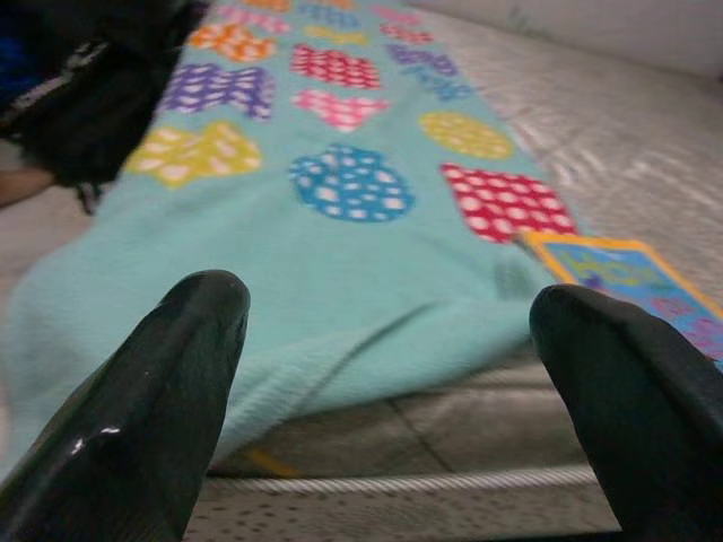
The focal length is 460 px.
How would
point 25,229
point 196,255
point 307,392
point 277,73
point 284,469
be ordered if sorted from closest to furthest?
point 307,392, point 284,469, point 196,255, point 277,73, point 25,229

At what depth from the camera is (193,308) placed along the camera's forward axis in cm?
7.9

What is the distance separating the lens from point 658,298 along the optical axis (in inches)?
16.13

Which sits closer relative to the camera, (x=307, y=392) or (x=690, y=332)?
(x=307, y=392)

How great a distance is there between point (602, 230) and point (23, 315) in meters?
0.537

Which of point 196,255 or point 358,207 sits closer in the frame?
point 196,255

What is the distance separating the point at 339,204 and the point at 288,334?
0.551 feet

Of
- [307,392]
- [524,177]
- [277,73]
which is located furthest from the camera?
[277,73]

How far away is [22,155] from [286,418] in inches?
43.42

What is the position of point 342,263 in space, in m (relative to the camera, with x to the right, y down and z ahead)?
(-0.016, -0.005, 0.346)

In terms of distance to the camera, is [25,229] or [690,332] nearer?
[690,332]

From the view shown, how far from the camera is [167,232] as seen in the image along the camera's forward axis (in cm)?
32.7

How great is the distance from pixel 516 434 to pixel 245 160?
1.058 feet

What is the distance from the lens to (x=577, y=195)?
0.576 meters

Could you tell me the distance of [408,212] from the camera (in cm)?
42.9

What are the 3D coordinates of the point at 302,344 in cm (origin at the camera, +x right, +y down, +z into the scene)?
(-3.6, 4.3, 26.3)

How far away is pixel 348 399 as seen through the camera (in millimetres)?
253

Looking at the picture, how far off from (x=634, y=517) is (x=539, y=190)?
0.520 m

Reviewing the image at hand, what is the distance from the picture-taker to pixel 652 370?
0.065 metres

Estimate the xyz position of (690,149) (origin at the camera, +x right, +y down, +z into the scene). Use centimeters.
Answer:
(62.6, -23.1, 87.8)

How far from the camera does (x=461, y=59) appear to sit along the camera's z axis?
100.2 centimetres

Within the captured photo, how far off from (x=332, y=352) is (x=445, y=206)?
0.247m

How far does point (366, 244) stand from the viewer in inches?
14.71
